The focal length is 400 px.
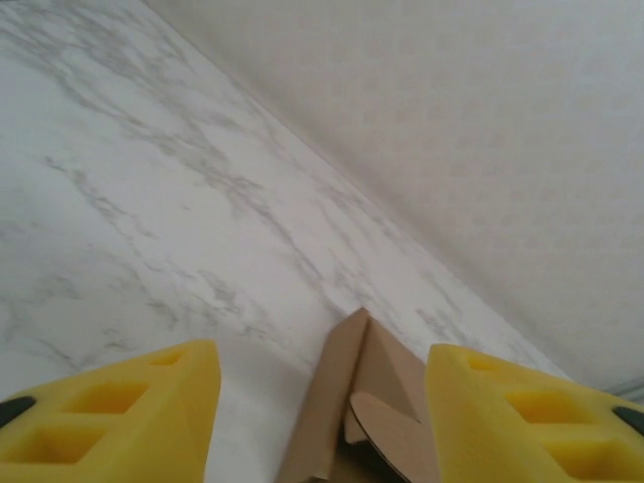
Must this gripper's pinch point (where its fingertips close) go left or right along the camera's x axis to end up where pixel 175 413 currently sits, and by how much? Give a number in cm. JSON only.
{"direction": "left", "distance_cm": 2.7}

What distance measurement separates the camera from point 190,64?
51.4 cm

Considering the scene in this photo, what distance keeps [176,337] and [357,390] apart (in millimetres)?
135

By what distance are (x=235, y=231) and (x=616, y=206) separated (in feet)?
1.920

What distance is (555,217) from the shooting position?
0.635 m

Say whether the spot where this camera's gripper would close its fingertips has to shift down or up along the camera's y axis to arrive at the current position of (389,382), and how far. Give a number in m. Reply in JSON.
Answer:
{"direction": "down", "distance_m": 0.072}

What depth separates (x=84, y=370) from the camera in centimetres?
23.0

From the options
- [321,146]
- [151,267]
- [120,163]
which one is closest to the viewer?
[151,267]

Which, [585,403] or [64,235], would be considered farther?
[64,235]

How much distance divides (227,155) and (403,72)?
0.281 metres

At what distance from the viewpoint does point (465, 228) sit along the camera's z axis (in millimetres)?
681

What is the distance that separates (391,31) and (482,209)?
0.315 meters

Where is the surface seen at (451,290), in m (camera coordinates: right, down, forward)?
(0.214, 0.083, 0.643)

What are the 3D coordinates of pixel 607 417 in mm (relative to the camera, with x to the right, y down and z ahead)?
(45, 28, 61)

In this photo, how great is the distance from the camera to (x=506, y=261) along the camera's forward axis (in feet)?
2.307

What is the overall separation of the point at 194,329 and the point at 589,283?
2.299 ft

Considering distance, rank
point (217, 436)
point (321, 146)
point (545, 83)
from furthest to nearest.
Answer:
point (321, 146), point (545, 83), point (217, 436)

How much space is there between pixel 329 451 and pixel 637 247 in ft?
2.157

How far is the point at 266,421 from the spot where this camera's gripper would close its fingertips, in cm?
22.3

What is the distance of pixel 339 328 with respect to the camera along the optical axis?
0.375m

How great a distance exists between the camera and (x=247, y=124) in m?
0.520

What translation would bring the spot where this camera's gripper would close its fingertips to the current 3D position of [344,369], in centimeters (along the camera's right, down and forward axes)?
(1.7, 7.0, 20.8)

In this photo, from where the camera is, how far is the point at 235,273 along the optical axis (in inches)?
13.94

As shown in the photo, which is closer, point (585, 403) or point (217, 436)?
point (585, 403)

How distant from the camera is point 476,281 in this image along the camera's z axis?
72.9 cm

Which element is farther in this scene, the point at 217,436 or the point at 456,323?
the point at 456,323

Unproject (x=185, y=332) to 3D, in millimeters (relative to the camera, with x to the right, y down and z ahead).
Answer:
(-99, 68, 287)
